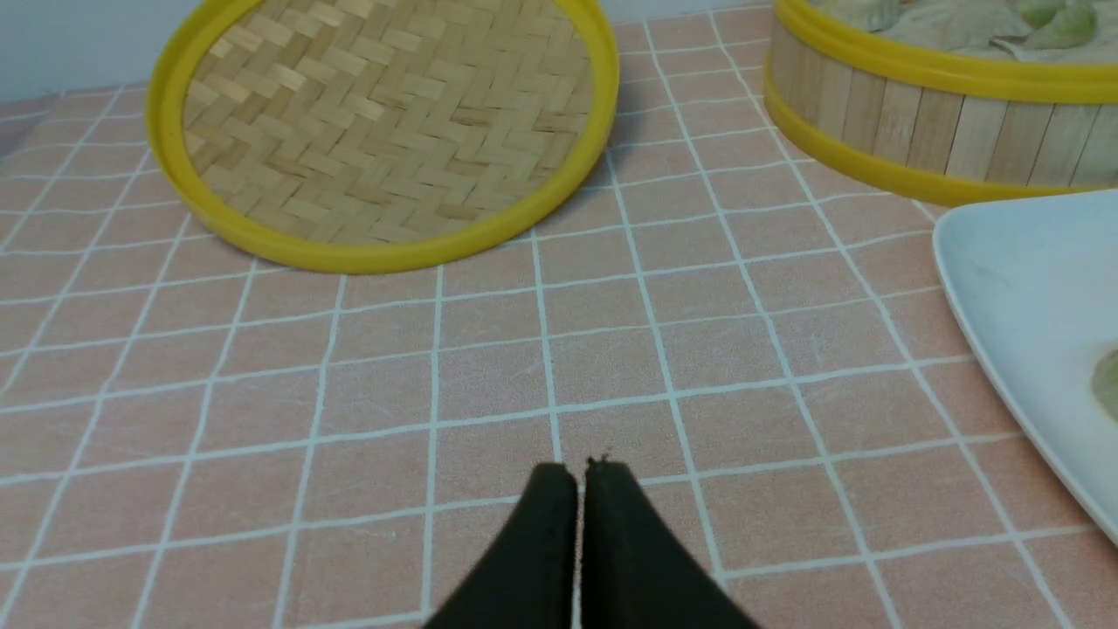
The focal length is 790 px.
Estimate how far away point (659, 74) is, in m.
0.525
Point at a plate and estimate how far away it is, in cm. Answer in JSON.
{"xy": [1014, 287], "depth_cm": 33.4}
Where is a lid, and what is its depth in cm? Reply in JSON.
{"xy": [383, 131], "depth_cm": 46.0}
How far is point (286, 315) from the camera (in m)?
0.372
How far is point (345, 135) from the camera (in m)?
0.456
